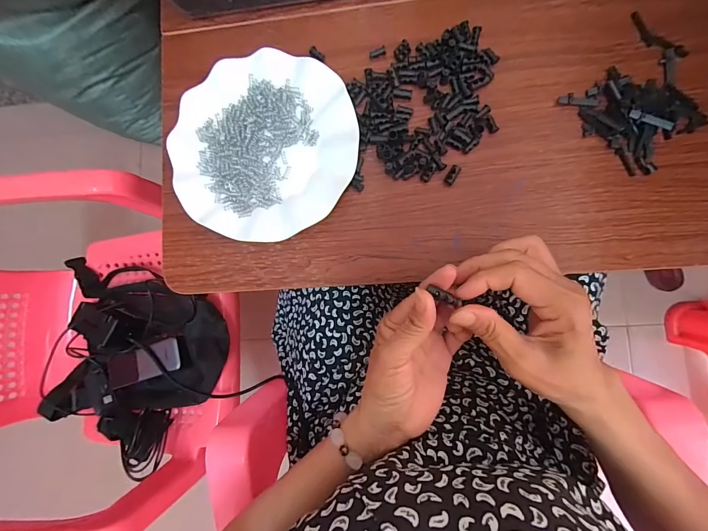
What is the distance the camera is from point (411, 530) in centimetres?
19.0

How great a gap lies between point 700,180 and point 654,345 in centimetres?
65.6

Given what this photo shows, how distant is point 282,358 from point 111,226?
2.585ft

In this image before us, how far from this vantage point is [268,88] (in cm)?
35.2

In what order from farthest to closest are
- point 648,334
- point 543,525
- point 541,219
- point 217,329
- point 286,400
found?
point 648,334 → point 217,329 → point 286,400 → point 541,219 → point 543,525

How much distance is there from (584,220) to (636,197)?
0.161 ft

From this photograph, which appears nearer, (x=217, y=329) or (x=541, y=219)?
(x=541, y=219)

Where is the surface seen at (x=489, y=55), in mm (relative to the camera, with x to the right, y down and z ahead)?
(133, -205, 339)

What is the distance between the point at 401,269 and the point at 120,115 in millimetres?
891

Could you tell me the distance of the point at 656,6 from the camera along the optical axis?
331 mm

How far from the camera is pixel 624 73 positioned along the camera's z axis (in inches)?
12.77

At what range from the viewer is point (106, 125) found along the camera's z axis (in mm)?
888

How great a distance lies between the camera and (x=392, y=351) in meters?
0.25

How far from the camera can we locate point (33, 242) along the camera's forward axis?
32.25 inches

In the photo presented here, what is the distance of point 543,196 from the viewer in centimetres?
33.0

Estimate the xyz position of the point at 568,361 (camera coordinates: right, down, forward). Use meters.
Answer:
(0.143, 0.064, 0.231)

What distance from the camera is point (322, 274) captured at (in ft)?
1.14

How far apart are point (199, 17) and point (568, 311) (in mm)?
465

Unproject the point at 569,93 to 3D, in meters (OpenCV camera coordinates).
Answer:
(0.205, -0.163, 0.329)

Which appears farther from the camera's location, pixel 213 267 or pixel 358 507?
pixel 213 267

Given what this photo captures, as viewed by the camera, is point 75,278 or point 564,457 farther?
point 75,278

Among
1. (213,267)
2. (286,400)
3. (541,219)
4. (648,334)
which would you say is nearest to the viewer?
(541,219)

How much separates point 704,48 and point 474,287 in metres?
0.33
